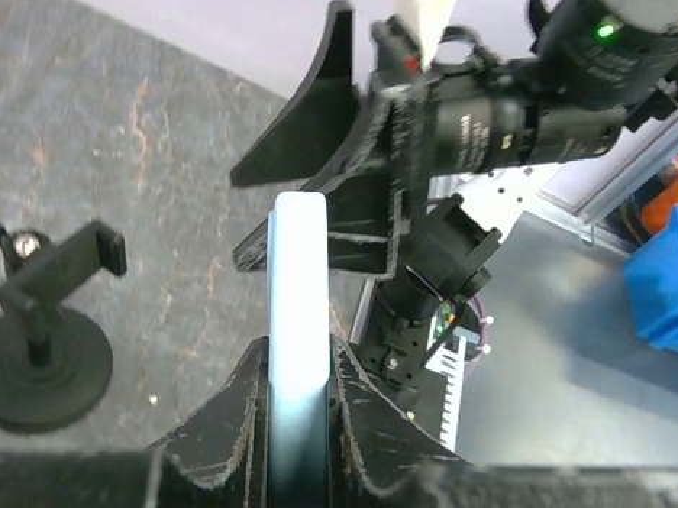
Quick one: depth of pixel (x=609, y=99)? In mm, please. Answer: Around 262 mm
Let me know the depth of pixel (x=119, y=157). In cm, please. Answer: Around 61.2 cm
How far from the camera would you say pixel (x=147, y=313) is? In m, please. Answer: Around 0.516 m
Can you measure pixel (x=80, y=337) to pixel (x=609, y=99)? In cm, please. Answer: Around 41.8 cm
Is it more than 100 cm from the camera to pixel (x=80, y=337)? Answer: No
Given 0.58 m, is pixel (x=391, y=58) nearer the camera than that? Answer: Yes
